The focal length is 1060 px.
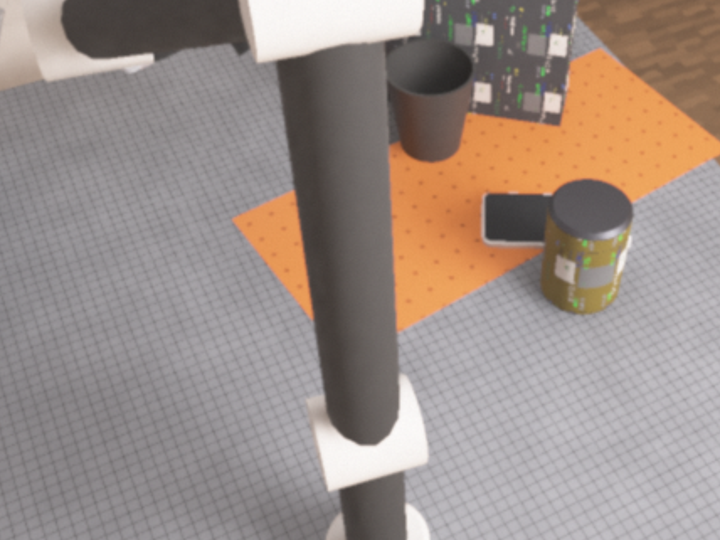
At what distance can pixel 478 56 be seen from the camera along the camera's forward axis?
3.527 ft

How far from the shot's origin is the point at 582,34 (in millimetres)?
1221

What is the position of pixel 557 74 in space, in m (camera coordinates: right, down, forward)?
(0.202, -0.200, 1.065)

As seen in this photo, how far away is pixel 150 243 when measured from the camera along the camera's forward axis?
1.04m

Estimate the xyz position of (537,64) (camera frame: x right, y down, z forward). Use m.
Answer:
(0.181, -0.210, 1.062)

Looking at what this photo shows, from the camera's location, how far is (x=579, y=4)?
240.5 cm

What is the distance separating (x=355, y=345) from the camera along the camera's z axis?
0.56 metres

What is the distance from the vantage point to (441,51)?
1.07m

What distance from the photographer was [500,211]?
1030mm

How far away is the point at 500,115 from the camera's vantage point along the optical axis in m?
1.13

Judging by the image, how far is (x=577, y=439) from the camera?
86.8 cm

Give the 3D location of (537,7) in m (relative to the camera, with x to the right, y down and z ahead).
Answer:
(0.172, -0.255, 1.011)

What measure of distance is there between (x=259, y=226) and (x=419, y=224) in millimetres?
155
